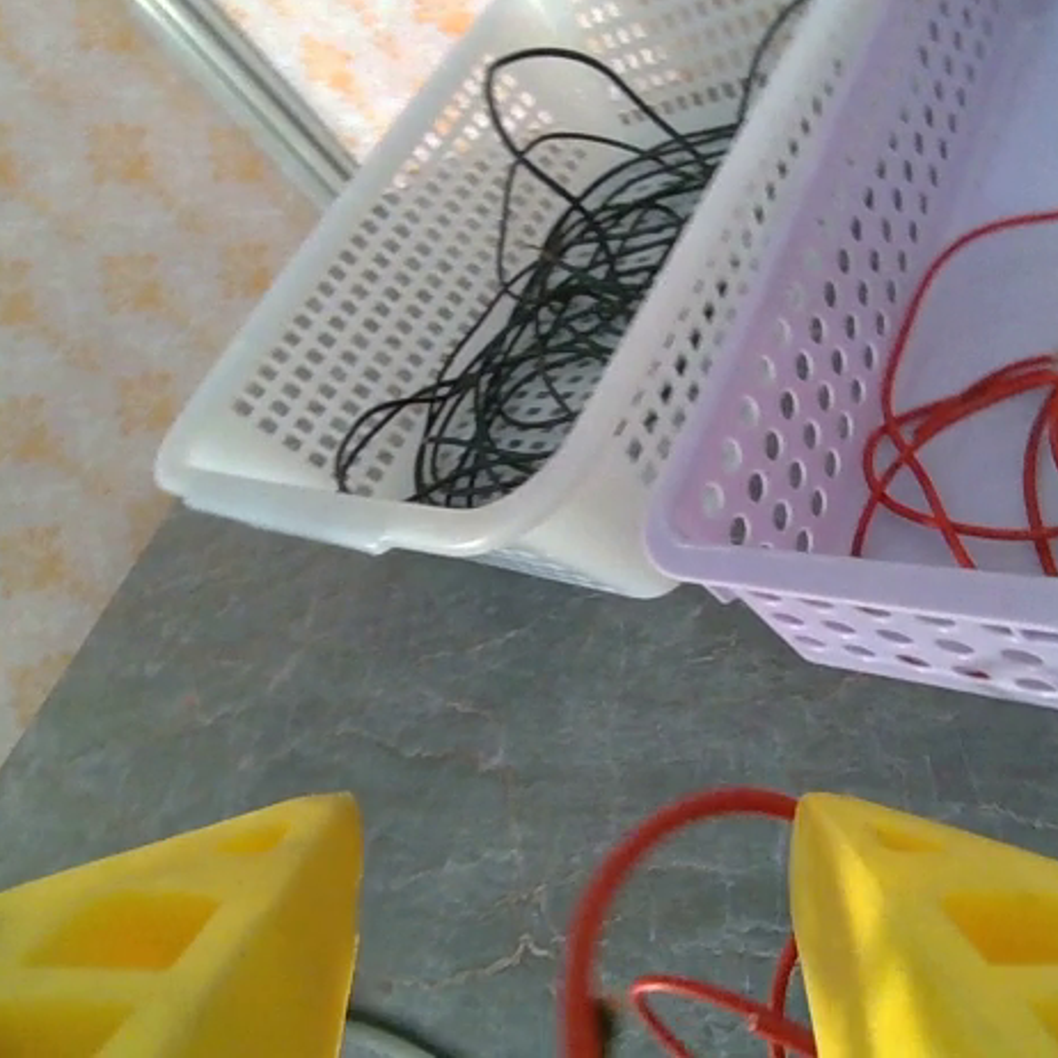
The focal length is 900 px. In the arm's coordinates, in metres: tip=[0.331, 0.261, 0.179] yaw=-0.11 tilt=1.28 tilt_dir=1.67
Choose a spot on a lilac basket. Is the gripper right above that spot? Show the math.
Lilac basket: pixel (1011, 85)
Going straight down, the gripper lands: below the picture
Error right in the picture ≈ 0.116 m
Error up in the picture ≈ 0.333 m
Picture right, in the arm's axes = (cos(yaw), sin(yaw)) = (cos(-0.11), sin(-0.11)) = (0.994, -0.110)
Picture up, in the arm's axes = (-sin(yaw), cos(yaw)) = (0.110, 0.994)
Move = error right × picture right + error up × picture up = 0.116 × (0.994, -0.110) + 0.333 × (0.110, 0.994) = (0.152, 0.318) m
Target = tip + move = (0.331, 0.261) + (0.152, 0.318) = (0.483, 0.579) m
Distance to move = √(0.152² + 0.318²) = 0.352 m
Lined up (within 0.02 m)? 0.352 ≥ 0.02, so no
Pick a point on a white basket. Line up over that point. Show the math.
White basket: pixel (360, 319)
Going straight down, the gripper lands: below the picture
Error right in the picture ≈ -0.184 m
Error up in the picture ≈ 0.334 m
Picture right, in the arm's axes = (cos(yaw), sin(yaw)) = (cos(-0.11), sin(-0.11)) = (0.994, -0.110)
Picture up, in the arm's axes = (-sin(yaw), cos(yaw)) = (0.110, 0.994)
Move = error right × picture right + error up × picture up = -0.184 × (0.994, -0.110) + 0.334 × (0.110, 0.994) = (-0.146, 0.352) m
Target = tip + move = (0.331, 0.261) + (-0.146, 0.352) = (0.185, 0.613) m
Distance to move = √((-0.146)² + 0.352²) = 0.381 m
Already lined up (within 0.02 m)? 0.381 ≥ 0.02, so no
